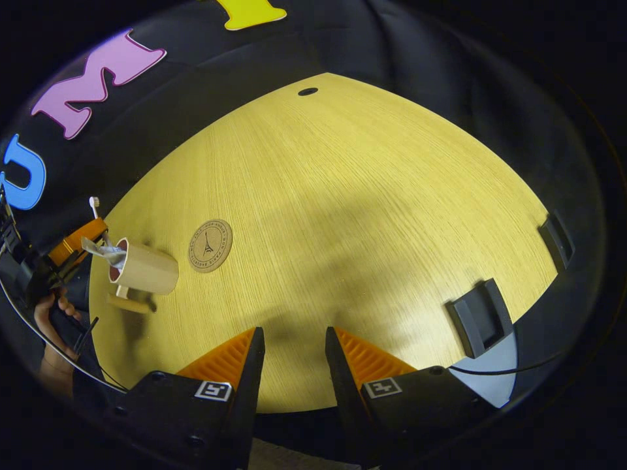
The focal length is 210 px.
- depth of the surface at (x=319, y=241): 0.256 metres
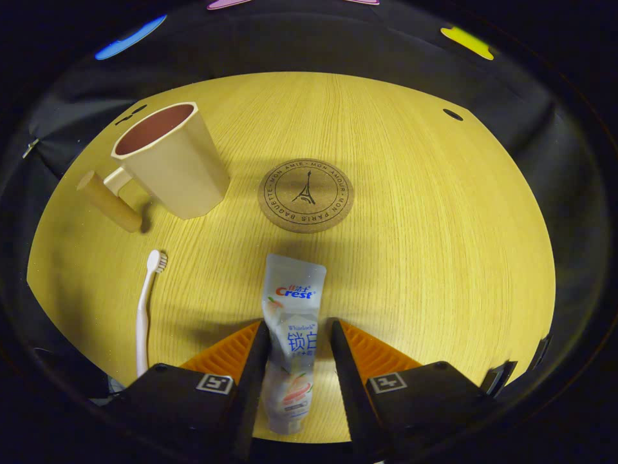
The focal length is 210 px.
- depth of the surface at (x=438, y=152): 0.241 metres
